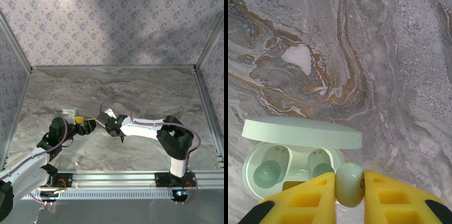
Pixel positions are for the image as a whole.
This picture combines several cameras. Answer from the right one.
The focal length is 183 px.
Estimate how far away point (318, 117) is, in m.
0.13
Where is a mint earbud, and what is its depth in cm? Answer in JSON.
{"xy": [349, 184], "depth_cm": 8.4}
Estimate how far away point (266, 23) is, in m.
0.12
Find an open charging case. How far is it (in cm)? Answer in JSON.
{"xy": [259, 170], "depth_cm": 10.1}
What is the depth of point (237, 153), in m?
0.11
